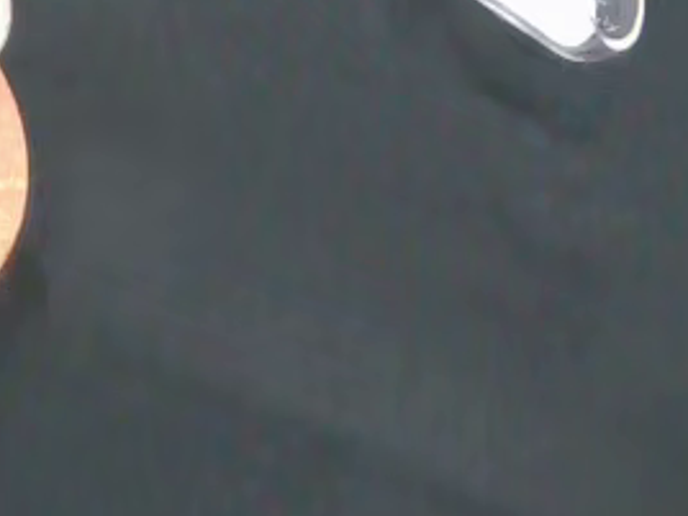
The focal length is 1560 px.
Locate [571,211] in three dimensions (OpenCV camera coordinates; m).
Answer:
(0.059, -0.012, 0.409)

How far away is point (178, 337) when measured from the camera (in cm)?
34.1

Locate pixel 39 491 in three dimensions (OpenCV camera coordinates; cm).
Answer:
(-6.1, 4.7, 31.6)

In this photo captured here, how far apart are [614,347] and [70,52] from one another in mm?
158

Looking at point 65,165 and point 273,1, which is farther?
point 273,1

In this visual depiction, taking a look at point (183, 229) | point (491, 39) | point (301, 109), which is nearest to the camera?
point (183, 229)

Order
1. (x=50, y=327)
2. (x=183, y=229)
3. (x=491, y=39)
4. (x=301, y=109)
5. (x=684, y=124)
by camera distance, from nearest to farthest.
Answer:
1. (x=50, y=327)
2. (x=183, y=229)
3. (x=301, y=109)
4. (x=491, y=39)
5. (x=684, y=124)

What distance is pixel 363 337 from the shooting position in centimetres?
36.6

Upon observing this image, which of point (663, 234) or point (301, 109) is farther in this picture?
point (663, 234)

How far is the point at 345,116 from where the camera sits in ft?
1.242

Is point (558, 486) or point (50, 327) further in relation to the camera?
point (558, 486)

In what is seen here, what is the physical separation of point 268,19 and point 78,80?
0.173ft

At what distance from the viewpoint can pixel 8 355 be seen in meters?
0.320

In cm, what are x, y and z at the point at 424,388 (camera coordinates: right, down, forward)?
(1.9, 3.1, 37.1)

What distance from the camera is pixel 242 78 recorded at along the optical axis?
1.201ft

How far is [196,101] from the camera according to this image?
35.8 cm

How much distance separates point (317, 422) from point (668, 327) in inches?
4.51

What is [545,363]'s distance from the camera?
15.45 inches

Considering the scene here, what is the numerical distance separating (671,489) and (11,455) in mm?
178

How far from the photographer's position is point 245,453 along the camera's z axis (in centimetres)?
34.2

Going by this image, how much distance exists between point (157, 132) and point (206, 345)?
49 millimetres

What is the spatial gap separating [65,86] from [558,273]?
5.32 inches

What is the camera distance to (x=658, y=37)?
442 mm
